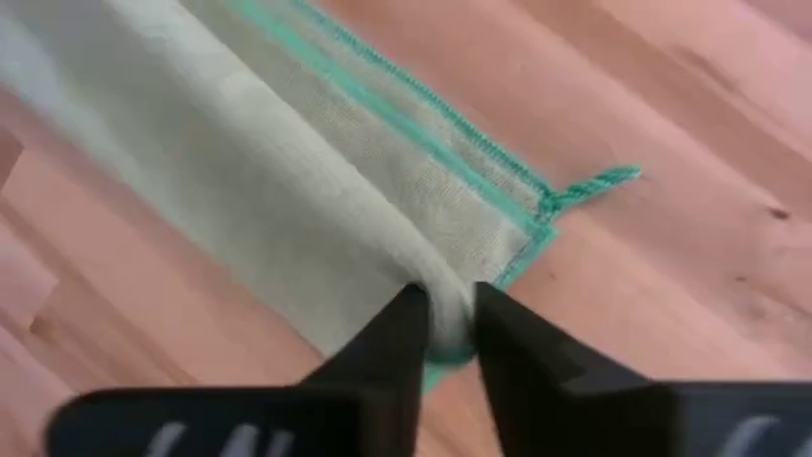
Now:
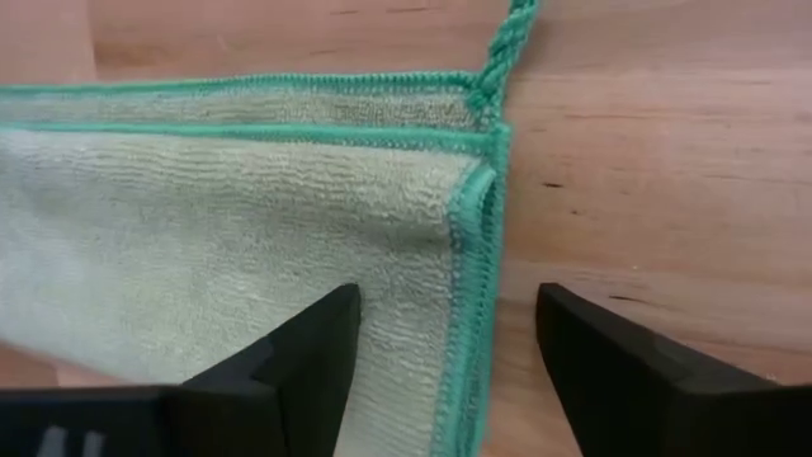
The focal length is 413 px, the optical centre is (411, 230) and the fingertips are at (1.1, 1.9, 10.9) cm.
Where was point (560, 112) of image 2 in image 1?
[580, 240]
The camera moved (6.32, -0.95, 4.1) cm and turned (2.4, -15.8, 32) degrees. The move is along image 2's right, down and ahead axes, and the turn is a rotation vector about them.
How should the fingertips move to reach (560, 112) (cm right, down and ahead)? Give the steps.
Same point in image 1: (580, 240)
Lens distortion: small
Corrected for the turn = (580, 240) rotated by (-2.4, 15.8, -32) degrees = (707, 119)
Shift in x = 707 - 560 = 147 px
Pixels from centre = 707 - 411 = 296 px
Depth = (focal length · move right - pixels from centre · move ahead) / shift = (413 · 6.32 - 296 · 4.1) / 147 = (2610.16 - 1213.6) / 147 = 1396.56 / 147 = 9.5 cm
Right of the camera = (x - centre x) · depth / focal length = (560 - 411) · 9.5 / 413 = 3.4 cm
Down from the camera = (y - centre y) · depth / focal length = (112 - 230) · 9.5 / 413 = -2.7 cm
Offset = (right, down, depth) - fingertips = (3.4, -2.7, 9.5) - (1.1, 1.9, 10.9) = (2.3, -4.6, -1.4) cm
If I closed now, would that point be between the fingertips? no
